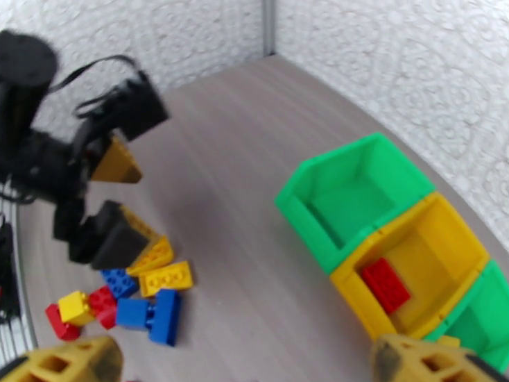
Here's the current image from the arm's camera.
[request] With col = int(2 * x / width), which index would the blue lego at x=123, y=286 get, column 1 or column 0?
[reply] column 0
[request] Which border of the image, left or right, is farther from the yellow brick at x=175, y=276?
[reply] right
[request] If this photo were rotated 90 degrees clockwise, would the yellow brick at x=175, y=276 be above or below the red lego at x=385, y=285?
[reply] above
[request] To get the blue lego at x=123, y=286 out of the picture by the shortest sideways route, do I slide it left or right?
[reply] left
